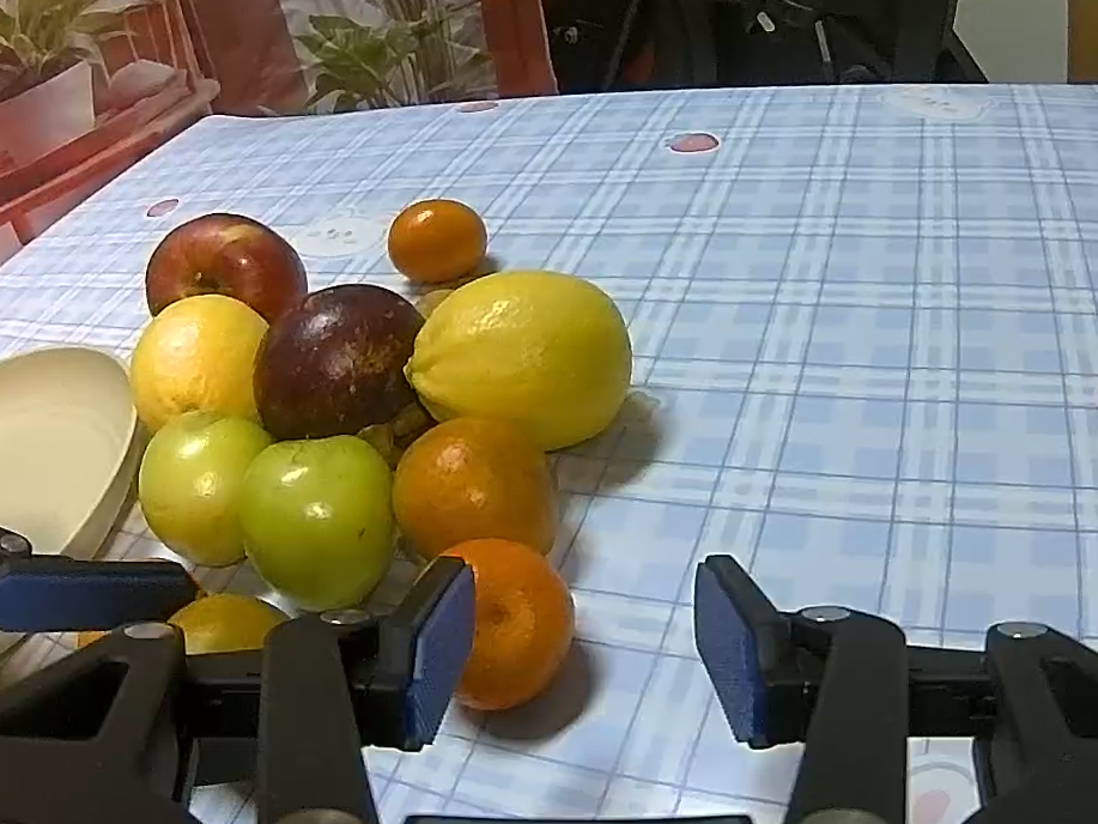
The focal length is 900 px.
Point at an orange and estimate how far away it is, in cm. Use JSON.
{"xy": [509, 620], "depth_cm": 19.6}
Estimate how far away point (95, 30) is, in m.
0.90
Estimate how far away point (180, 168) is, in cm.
61.7
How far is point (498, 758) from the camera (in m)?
0.20
